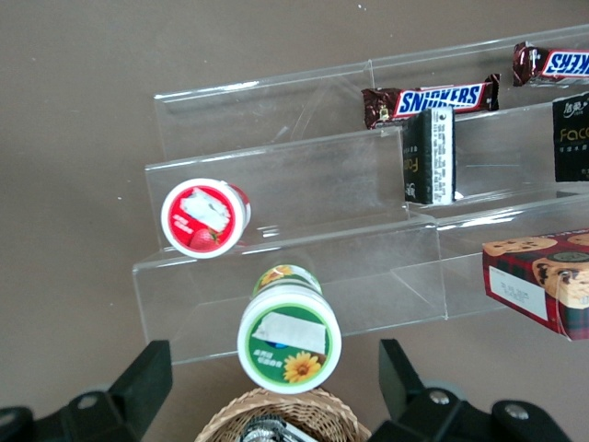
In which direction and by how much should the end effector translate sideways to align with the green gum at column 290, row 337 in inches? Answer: About 0.2 in to the right.
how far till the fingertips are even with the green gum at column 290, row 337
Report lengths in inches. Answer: I'd say 1.0 in.
